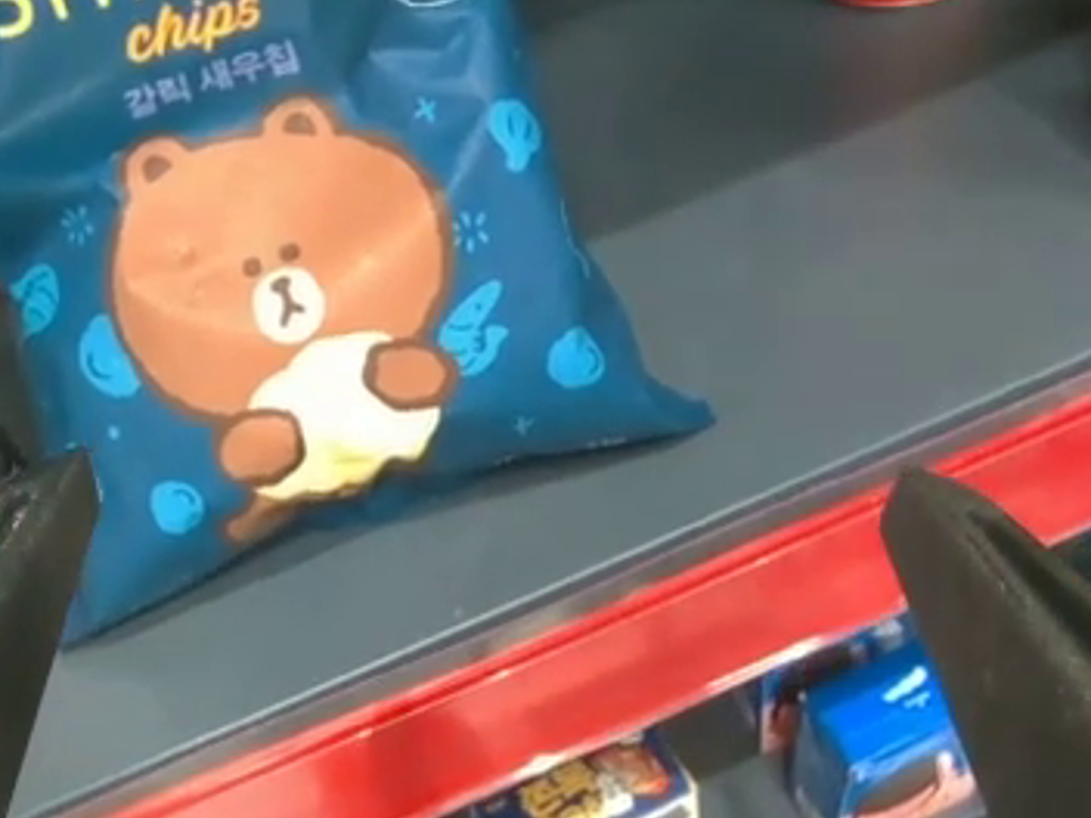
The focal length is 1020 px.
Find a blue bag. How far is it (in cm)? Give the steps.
Pixel: (323, 320)
Endpoints: (14, 297), (530, 109)
Size in pixels = √((530 - 14)² + (297 - 109)²) = 549 px
Physical size ≈ 14.0 cm
Distance = focal length · physical size / size in pixels = 1020 · 14.0 / 549 = 26.0 cm
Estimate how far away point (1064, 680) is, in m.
0.091
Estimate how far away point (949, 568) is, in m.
0.110
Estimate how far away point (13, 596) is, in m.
0.102
